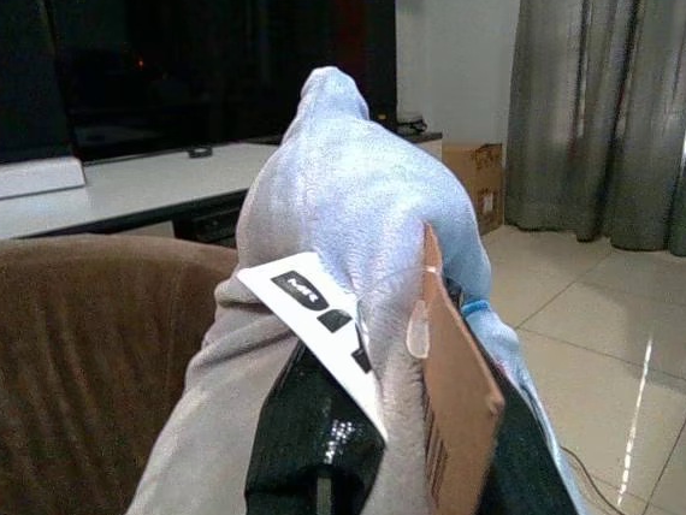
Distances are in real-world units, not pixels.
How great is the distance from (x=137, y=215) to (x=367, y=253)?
2.619ft

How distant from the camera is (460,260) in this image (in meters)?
0.110

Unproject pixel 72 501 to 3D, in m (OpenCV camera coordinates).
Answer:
(-0.303, 0.273, 0.544)

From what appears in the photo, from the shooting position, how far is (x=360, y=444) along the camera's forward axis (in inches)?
2.55

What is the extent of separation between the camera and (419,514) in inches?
2.59

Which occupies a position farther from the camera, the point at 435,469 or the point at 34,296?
the point at 34,296

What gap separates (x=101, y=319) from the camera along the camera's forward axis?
56.4cm

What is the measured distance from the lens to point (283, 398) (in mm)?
70

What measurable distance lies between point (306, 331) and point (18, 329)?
1.953ft

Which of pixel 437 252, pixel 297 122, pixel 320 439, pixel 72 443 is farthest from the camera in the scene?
pixel 72 443

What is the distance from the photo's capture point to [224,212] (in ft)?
3.144

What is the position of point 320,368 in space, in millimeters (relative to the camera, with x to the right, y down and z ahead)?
(-3, 17, 72)

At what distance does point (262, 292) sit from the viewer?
0.080 meters

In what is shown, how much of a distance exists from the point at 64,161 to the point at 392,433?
1.148 meters

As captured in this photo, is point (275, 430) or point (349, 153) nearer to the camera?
point (275, 430)

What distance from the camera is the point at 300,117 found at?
142mm

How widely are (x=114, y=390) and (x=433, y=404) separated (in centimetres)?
57.5

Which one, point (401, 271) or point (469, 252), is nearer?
point (401, 271)

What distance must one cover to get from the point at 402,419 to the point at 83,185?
1134 mm

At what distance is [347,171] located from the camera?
0.358 ft

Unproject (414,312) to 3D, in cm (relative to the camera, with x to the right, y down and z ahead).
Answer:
(1.2, 0.9, 8.2)

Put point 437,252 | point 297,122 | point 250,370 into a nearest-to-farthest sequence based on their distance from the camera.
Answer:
point 437,252 → point 250,370 → point 297,122
